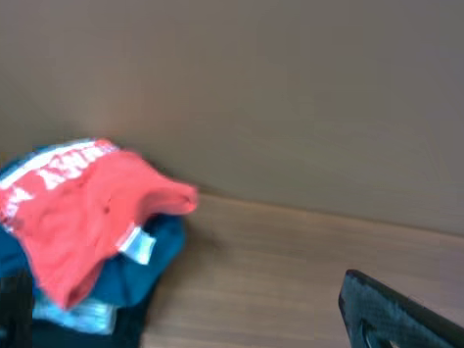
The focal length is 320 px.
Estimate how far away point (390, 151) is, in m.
0.445
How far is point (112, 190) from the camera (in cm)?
37.9
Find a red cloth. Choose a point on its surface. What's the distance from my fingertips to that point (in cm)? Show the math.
Where the fingertips would meet: at (186, 285), depth ≈ 9.5 cm
Red cloth: at (85, 191), depth ≈ 40.1 cm
Forward = object depth - fingertip depth = 40.1 - 9.5 = 30.6 cm
Right of the fingertips ≈ -13.0 cm
Down from the fingertips ≈ -1.0 cm
Total distance = √(forward² + right² + down²) = √(30.6² + (-13.0)² + (-1.0)²) = 33.3 cm
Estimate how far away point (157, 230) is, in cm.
40.3
